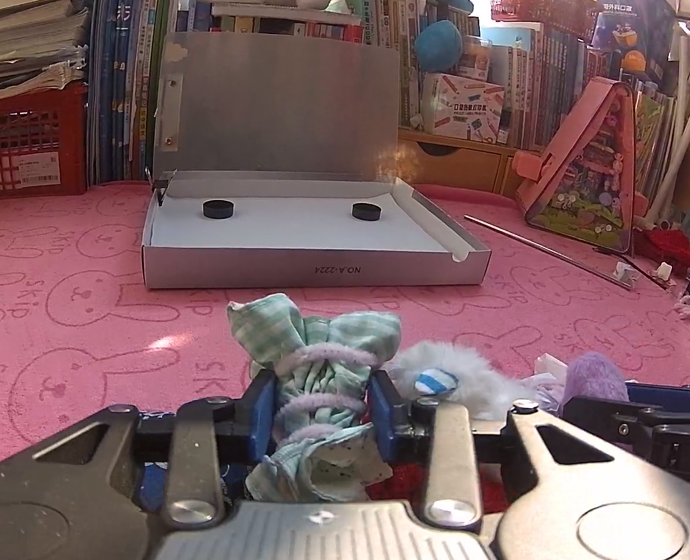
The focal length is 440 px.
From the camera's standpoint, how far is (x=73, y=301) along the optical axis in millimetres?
278

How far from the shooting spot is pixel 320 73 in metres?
0.529

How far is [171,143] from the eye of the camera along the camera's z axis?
1.598 ft

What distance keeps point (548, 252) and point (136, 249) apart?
46.6 cm

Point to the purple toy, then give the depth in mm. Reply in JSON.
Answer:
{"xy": [593, 379], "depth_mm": 185}

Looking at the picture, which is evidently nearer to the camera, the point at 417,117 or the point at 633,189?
the point at 633,189

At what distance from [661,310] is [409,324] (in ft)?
1.124

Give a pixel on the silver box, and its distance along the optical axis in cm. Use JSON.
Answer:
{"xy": [312, 266], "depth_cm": 33.6}

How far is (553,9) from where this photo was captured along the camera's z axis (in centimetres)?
60.8

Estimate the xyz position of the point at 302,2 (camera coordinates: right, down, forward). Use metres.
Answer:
(-0.054, -0.381, 0.516)

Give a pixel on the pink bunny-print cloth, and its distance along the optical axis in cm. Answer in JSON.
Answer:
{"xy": [0, 332], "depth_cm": 23.0}

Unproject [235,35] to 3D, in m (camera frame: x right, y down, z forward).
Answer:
(-0.136, -0.312, 0.487)

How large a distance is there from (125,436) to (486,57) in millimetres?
693

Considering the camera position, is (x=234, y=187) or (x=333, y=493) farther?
(x=234, y=187)

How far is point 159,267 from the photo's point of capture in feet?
0.986

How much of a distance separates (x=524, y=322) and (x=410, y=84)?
0.445 meters

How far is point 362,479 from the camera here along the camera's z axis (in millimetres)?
119

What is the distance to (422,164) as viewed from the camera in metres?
0.630

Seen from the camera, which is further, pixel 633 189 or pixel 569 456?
pixel 633 189

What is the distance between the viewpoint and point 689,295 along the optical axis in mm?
427
